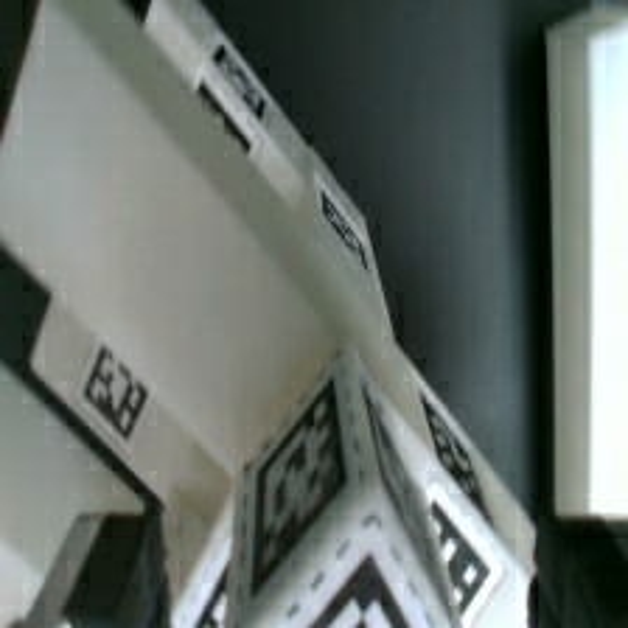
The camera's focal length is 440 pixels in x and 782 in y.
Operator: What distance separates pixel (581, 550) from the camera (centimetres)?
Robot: Somewhere near 7.3 cm.
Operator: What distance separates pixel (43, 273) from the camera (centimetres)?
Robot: Somewhere near 9.5 cm.
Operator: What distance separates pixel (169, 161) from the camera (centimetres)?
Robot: Somewhere near 9.1 cm.
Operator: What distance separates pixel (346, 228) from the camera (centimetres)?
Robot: Somewhere near 17.0 cm.
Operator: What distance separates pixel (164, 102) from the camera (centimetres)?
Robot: Somewhere near 9.6 cm.
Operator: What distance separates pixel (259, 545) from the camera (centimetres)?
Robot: Somewhere near 8.4 cm.
